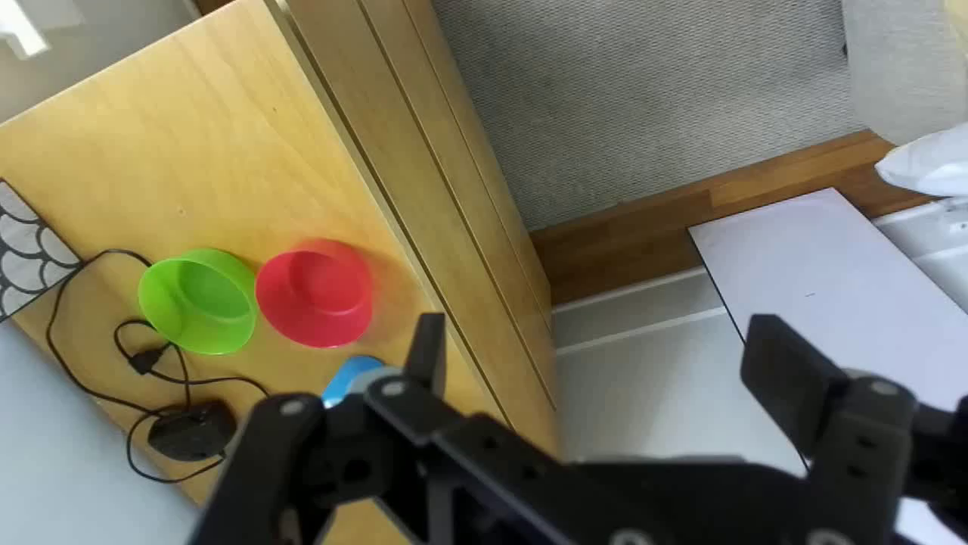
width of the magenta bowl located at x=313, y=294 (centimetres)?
about 11.7 cm
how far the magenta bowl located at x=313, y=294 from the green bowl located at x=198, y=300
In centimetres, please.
about 13.3 cm
